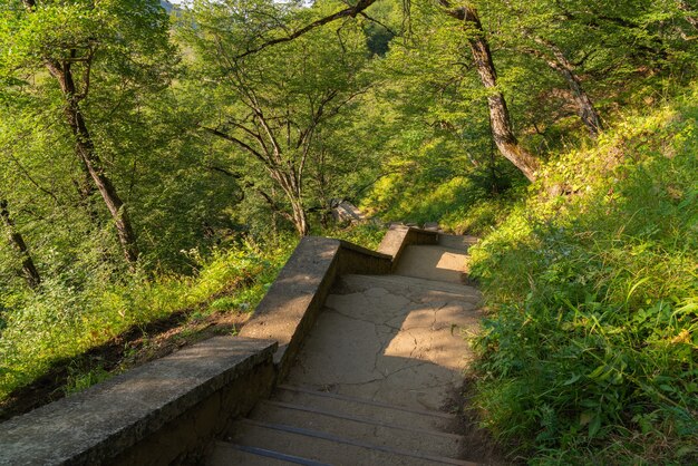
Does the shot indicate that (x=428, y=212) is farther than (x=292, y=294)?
Yes

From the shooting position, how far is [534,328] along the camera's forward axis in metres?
2.59

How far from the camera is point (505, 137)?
8.61 m

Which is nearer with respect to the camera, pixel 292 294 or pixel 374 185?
pixel 292 294

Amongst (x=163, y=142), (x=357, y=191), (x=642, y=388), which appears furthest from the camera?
(x=357, y=191)

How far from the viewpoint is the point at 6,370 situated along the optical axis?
436 centimetres

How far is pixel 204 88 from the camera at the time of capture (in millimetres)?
10055

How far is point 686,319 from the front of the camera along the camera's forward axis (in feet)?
7.00

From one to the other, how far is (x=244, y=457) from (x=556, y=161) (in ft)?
24.6

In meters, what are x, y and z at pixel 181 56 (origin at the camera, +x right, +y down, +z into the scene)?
(-3.98, -4.19, 9.54)

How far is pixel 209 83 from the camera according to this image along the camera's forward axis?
978 cm

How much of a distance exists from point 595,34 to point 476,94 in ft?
9.32

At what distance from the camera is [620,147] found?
5.56 m

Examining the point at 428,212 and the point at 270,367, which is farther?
the point at 428,212

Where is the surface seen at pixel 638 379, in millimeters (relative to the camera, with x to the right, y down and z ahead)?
(1436, 728, 1995)

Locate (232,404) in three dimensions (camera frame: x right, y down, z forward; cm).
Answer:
(-78, 115, 269)

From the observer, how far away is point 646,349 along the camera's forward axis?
2.04m

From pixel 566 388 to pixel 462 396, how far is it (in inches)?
42.7

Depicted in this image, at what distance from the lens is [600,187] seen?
16.0 feet

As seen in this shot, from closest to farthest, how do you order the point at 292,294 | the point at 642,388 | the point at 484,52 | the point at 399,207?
the point at 642,388 → the point at 292,294 → the point at 484,52 → the point at 399,207

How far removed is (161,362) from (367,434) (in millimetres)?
1416

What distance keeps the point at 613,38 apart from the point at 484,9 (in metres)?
2.99

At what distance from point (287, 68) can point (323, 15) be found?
1.62 m
